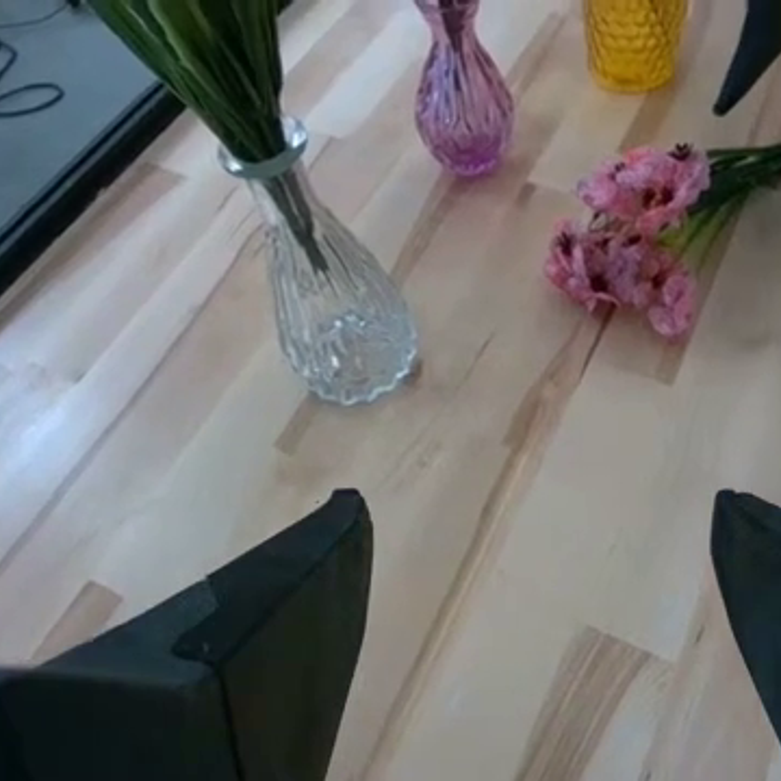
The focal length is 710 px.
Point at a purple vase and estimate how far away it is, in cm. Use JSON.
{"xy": [465, 118], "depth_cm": 41.0}
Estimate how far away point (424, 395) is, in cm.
36.9
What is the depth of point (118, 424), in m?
0.38
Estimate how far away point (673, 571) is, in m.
0.31
